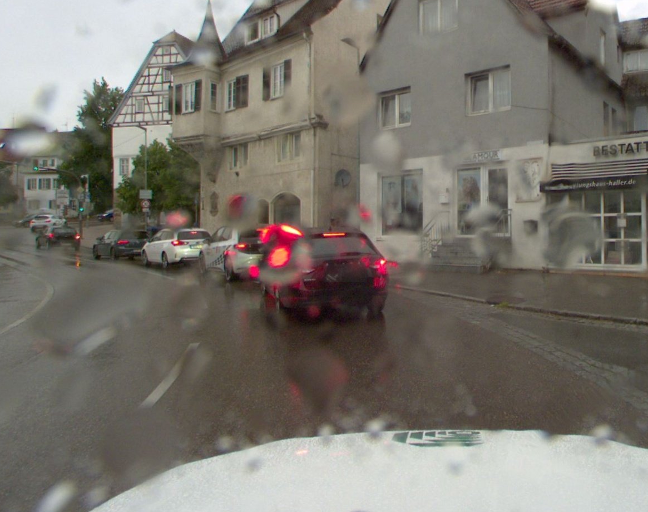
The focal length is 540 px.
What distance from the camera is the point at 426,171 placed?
17.9 m

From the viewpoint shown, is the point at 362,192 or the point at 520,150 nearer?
the point at 520,150

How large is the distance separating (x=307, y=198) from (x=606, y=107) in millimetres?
12625

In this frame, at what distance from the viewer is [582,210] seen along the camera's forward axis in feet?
44.4

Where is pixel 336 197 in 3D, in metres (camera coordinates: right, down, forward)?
(0.70, -2.45, 23.13)

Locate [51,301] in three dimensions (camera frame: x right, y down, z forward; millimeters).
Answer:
(-5596, 919, 12966)

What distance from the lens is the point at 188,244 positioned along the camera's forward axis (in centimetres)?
2033

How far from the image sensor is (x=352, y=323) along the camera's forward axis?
8.36 m

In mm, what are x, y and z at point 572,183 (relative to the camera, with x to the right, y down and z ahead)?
(6839, -1944, 13723)

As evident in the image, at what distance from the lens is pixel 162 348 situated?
752cm

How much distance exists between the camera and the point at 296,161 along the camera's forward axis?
2348 cm

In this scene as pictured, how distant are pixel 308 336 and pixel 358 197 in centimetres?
1234

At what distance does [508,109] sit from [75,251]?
29.0 metres

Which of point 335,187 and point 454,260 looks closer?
point 454,260

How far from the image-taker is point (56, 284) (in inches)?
662

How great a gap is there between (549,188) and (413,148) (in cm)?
569

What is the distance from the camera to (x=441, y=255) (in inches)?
638

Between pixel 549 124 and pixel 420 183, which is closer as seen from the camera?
pixel 549 124

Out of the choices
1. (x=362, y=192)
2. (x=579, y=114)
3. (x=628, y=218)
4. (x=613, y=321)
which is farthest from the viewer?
(x=362, y=192)

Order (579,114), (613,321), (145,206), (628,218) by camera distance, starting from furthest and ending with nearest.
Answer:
(145,206) > (579,114) > (628,218) > (613,321)

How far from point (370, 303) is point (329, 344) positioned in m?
0.89

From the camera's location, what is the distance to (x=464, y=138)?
16.7m

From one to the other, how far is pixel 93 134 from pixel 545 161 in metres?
71.4
